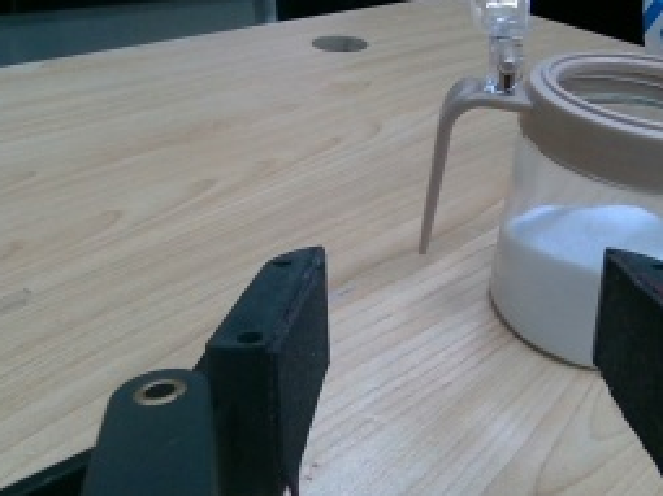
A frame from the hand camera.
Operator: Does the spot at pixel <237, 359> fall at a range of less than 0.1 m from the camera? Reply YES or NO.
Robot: YES.
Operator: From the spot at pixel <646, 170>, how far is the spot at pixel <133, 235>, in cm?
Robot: Best guess: 21.3 cm.
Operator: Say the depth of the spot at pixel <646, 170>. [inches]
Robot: Approximately 5.7 in.
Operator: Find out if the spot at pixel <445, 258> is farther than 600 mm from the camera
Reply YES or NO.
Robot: NO.
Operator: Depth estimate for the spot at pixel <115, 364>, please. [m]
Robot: Roughly 0.205 m from the viewpoint.
